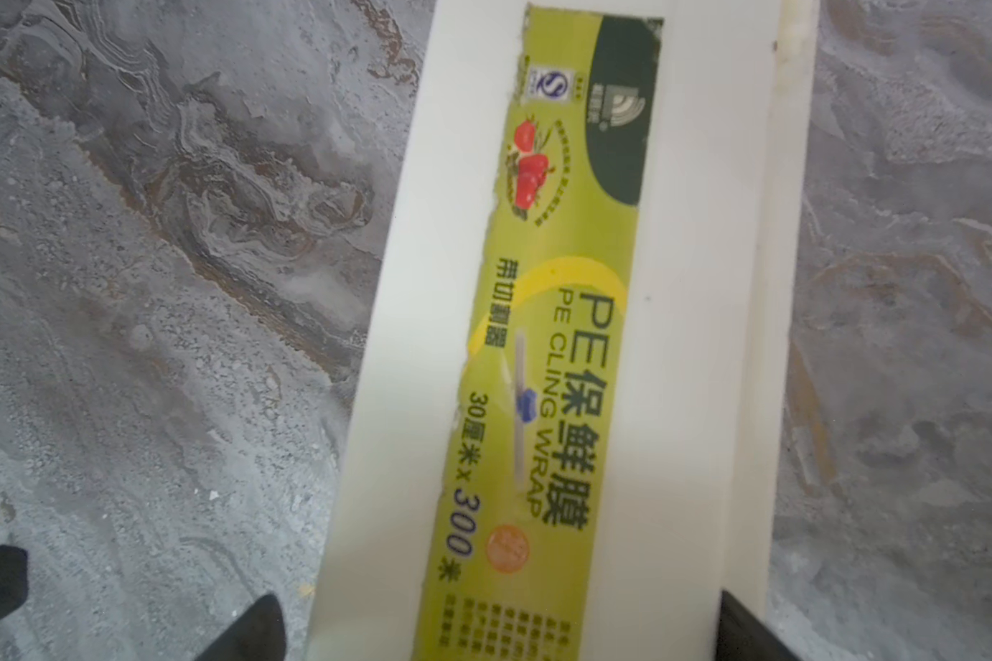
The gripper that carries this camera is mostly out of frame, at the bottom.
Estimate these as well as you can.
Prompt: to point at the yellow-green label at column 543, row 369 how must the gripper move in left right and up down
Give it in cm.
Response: 0.8 cm right and 4.3 cm up.

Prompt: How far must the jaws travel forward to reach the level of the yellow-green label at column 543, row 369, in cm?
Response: About 1.8 cm.

